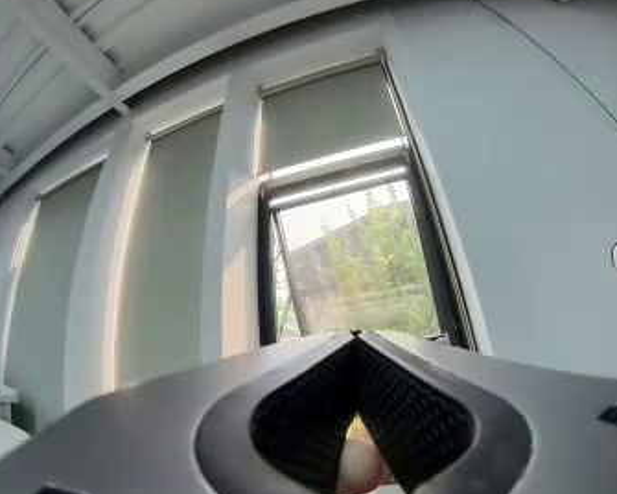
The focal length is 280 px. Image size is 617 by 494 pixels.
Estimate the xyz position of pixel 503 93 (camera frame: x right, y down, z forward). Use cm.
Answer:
(69.3, -53.9, 74.0)

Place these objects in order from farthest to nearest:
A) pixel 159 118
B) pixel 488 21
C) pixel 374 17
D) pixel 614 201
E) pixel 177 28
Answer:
pixel 159 118, pixel 177 28, pixel 374 17, pixel 488 21, pixel 614 201

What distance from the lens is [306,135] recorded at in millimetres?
1267

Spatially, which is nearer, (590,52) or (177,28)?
(590,52)

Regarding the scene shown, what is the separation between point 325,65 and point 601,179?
4.550 ft

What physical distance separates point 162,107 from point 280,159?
948 mm

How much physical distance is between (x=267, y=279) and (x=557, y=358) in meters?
1.003

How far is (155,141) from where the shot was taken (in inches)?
69.19

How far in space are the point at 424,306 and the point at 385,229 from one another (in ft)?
1.281

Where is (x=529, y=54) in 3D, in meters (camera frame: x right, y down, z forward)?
(0.891, -0.770, 0.736)

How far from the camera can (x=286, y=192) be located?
1.286 metres

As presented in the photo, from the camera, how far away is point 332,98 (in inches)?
50.55

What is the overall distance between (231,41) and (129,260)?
4.354ft

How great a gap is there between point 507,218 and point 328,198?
2.670 feet

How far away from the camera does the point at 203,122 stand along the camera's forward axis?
5.259 feet

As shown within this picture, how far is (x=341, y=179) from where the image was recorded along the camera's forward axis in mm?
1207

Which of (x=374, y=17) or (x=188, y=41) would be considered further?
(x=188, y=41)

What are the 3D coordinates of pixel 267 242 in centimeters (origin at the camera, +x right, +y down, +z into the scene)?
(-17.4, -1.8, 121.8)

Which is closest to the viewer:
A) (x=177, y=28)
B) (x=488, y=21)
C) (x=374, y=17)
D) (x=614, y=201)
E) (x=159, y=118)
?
(x=614, y=201)

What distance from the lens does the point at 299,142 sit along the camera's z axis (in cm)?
126.8

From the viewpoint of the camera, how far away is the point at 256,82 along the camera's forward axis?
1412 millimetres

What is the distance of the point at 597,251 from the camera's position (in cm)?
51.4

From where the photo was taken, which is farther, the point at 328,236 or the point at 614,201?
the point at 328,236
